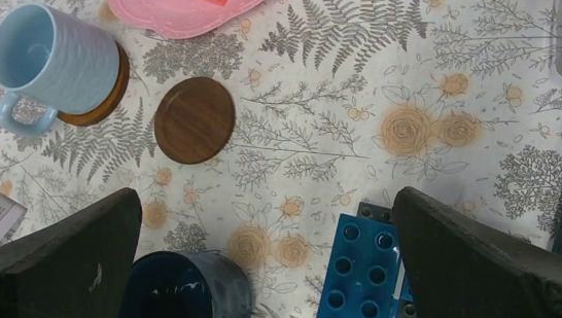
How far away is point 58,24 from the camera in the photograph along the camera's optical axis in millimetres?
405

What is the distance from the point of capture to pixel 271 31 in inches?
17.29

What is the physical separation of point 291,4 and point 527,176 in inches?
10.27

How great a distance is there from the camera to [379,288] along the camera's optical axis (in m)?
0.208

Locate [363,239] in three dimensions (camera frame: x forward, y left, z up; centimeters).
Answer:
(21.5, -3.9, -3.8)

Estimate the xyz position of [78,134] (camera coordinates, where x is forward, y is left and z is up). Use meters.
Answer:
(0.495, 0.229, 0.028)

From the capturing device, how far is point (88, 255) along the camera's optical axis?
0.107 m

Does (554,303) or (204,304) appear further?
(204,304)

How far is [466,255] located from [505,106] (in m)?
0.303

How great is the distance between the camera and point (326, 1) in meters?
0.426

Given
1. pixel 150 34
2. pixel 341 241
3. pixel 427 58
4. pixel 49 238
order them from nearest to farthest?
pixel 49 238
pixel 341 241
pixel 427 58
pixel 150 34

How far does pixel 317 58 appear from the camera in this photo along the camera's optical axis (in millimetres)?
418

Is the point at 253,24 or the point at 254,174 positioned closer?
the point at 254,174

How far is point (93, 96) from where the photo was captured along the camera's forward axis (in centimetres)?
45.9

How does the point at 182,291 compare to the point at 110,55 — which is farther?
the point at 110,55

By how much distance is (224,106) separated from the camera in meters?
0.435

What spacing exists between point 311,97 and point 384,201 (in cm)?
11.5

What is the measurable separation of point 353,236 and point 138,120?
1.072 feet

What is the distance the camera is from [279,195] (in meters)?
0.406

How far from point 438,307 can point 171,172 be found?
14.42 inches

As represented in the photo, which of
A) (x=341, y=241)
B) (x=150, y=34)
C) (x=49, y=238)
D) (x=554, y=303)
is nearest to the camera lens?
(x=554, y=303)

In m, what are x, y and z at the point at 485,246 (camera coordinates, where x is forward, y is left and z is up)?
(0.095, -0.043, -0.018)

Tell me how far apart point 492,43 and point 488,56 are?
0.037 ft
